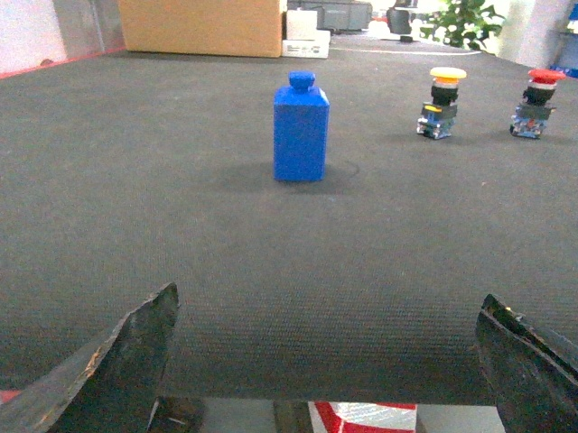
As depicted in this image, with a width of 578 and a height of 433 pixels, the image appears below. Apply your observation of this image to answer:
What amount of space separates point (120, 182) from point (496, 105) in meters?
0.608

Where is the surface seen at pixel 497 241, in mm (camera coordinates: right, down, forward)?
(146, 12, 265)

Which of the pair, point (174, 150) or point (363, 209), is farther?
point (174, 150)

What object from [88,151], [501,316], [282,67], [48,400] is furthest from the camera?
[282,67]

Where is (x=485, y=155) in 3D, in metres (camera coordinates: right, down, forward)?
(0.214, -0.080, 0.413)

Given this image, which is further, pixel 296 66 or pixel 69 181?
pixel 296 66

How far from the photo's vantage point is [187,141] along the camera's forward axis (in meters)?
0.428

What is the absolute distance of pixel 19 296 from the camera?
0.696ft

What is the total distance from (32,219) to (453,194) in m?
0.344

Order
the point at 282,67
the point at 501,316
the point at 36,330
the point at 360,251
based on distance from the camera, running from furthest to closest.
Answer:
the point at 282,67, the point at 360,251, the point at 36,330, the point at 501,316

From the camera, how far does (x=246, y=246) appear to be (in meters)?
0.252

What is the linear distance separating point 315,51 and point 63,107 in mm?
786

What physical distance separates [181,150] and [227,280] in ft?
0.745

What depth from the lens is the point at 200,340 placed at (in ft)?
0.656

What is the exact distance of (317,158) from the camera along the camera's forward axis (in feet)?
1.074

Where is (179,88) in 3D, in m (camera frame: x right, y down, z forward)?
(-0.219, -0.256, 0.679)

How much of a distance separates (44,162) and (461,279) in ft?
1.284

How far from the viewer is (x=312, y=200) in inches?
12.20

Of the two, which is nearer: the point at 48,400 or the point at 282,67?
the point at 48,400

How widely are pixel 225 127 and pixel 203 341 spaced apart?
34.1 cm

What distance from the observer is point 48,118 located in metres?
0.492

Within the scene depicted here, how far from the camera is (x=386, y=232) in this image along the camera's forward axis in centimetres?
27.2

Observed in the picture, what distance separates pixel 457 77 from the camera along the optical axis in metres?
0.414
